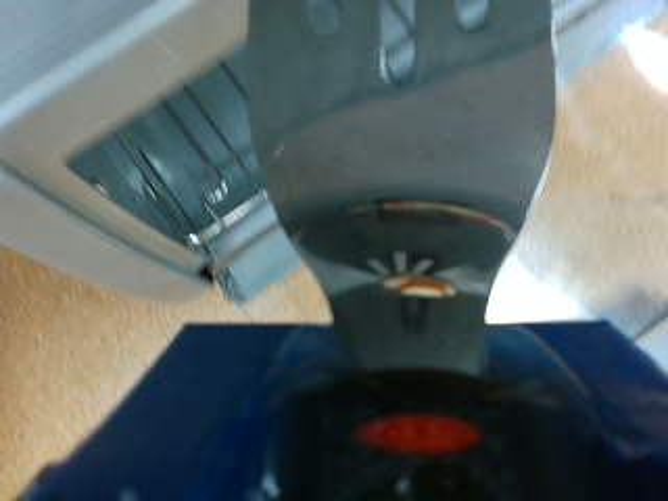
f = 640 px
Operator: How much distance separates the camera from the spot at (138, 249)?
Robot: Approx. 21.8 centimeters
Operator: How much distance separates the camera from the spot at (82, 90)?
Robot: Approx. 15.2 centimeters
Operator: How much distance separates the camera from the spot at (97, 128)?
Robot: Approx. 16.4 centimeters
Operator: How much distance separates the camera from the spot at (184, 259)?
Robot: Approx. 25.8 centimeters
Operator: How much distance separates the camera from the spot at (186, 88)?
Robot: Approx. 26.3 centimeters
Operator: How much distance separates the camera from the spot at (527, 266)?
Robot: Approx. 38.8 centimeters
